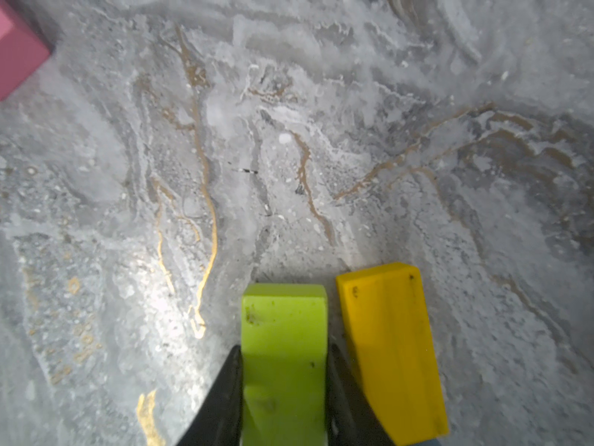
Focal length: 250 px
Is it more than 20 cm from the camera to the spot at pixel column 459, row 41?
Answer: no
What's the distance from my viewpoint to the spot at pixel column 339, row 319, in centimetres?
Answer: 10.3 cm
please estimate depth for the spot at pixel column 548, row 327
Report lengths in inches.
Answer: 4.5 in
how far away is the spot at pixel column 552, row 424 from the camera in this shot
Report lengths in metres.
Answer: 0.115 m
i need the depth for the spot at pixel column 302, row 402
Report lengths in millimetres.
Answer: 82 mm
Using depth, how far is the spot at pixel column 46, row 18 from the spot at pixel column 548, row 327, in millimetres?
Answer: 240 mm
